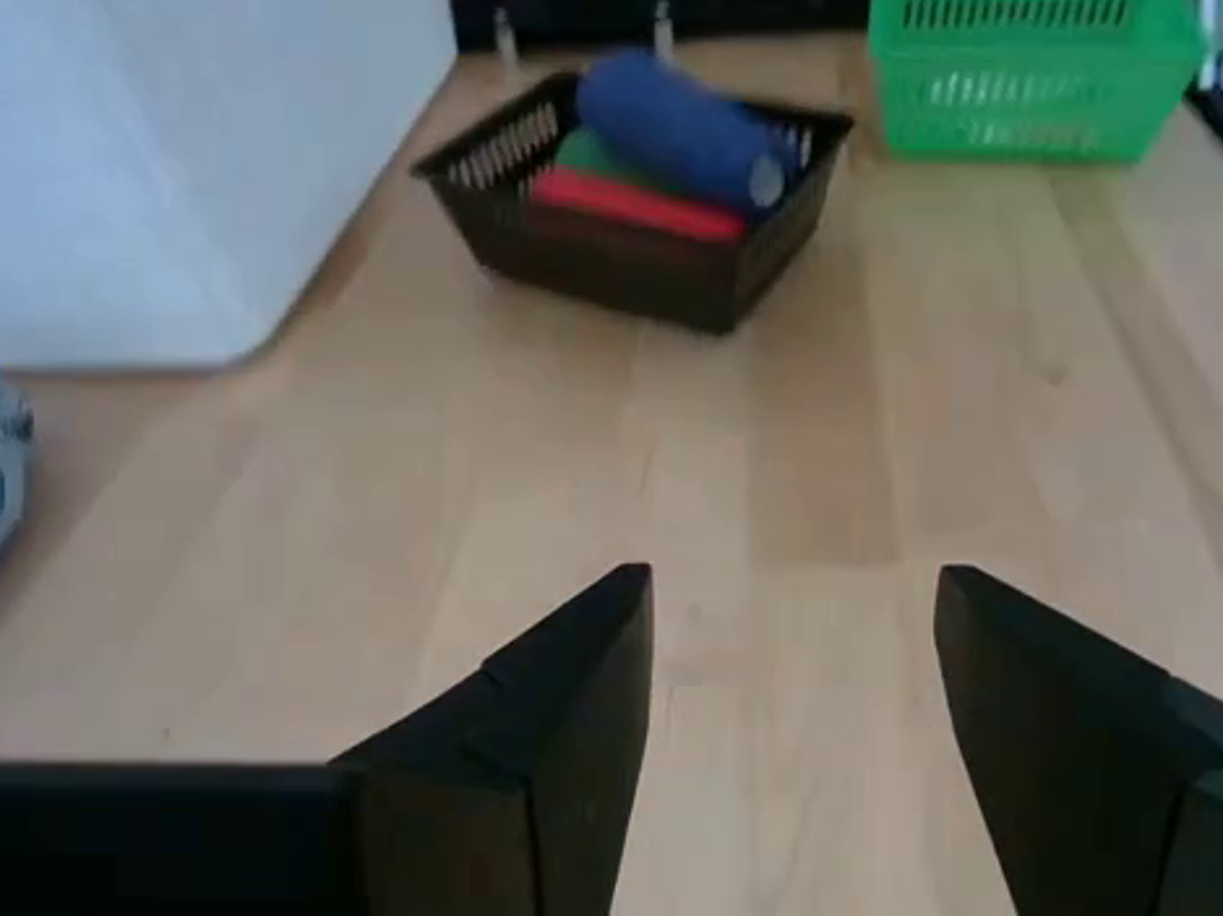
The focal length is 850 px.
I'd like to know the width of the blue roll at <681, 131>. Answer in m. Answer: Maybe 0.039 m.
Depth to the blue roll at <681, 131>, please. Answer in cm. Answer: The camera is 33.2 cm from the blue roll at <681, 131>.
